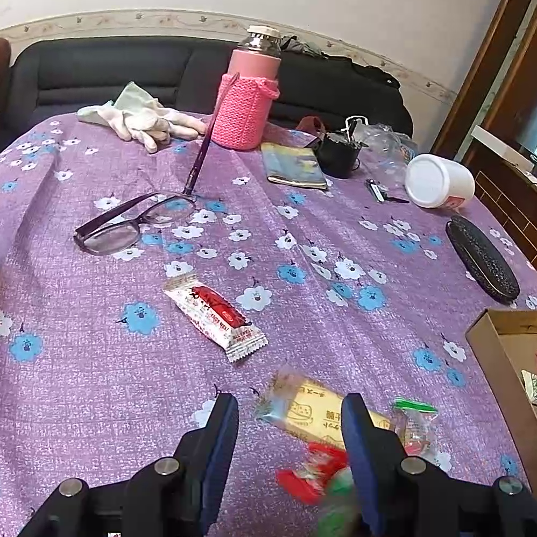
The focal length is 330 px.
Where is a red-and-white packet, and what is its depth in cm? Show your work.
Position in the image: (214, 317)
Edges: (199, 331), (228, 301)
Size in pixels = √((228 − 199)² + (331 − 301)²) = 42 px
True size ≈ 2.7 cm
Distance = focal length × true size ÷ size in pixels = 330 × 2.7 ÷ 42 = 21.2 cm
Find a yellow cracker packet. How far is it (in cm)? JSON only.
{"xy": [314, 409], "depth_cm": 19.5}
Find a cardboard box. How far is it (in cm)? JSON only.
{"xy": [518, 325], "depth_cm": 31.9}
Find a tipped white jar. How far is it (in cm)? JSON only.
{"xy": [438, 180], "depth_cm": 42.9}
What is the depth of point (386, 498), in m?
0.066
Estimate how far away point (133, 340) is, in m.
0.197
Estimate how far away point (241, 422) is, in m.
0.186
